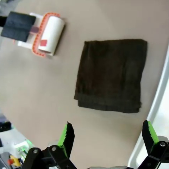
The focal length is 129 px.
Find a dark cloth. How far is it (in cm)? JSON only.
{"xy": [111, 73], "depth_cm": 28.8}
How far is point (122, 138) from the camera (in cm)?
27.8
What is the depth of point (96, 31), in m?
0.317
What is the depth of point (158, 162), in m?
0.069
